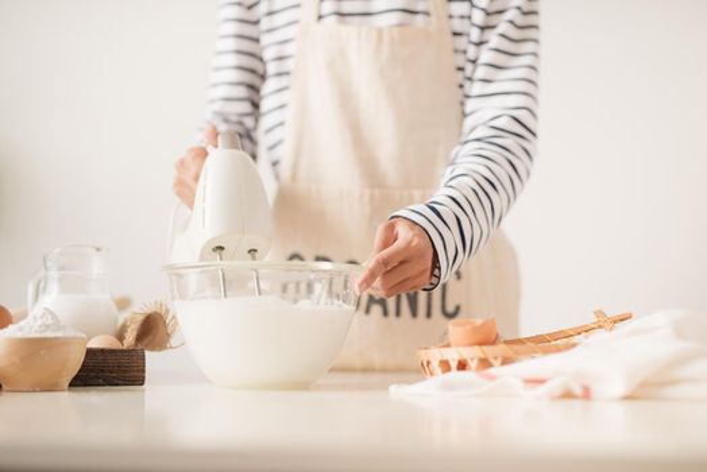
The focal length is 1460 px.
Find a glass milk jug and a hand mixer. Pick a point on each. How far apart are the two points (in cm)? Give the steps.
Glass milk jug: pixel (76, 289), depth: about 196.4 cm
Hand mixer: pixel (224, 212), depth: about 187.5 cm
Offset in the image plane: about 23.1 cm
Depth offset = 196.4 - 187.5 = 8.9 cm
Straight-line distance = sqrt(offset in the image plane^2 + depth offset^2) = sqrt(23.1^2 + 8.9^2) = 24.8 cm
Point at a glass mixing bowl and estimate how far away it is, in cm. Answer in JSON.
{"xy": [263, 318], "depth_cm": 165.6}
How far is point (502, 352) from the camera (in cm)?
156.8
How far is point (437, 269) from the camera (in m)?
1.97
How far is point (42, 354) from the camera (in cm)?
162.9
